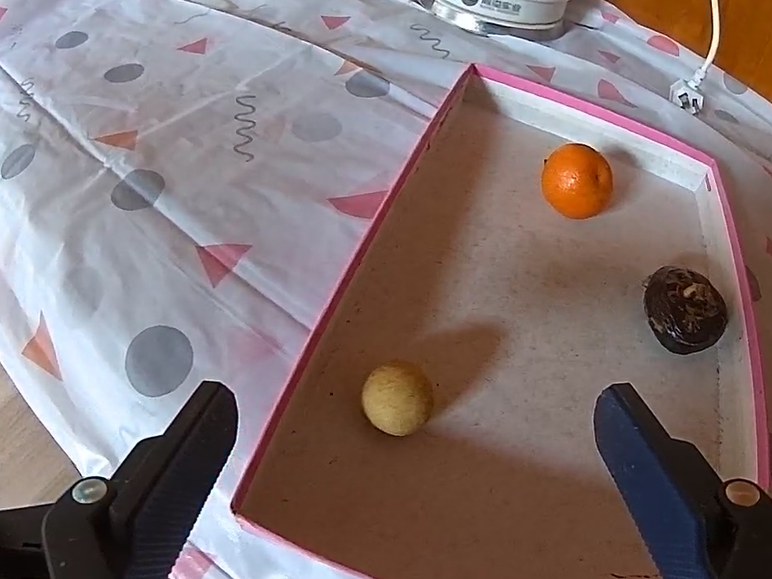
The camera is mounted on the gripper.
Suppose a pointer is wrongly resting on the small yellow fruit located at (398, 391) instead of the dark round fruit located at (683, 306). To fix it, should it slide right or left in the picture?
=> right
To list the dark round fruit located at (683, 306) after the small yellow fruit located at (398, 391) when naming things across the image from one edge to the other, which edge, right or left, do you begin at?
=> left
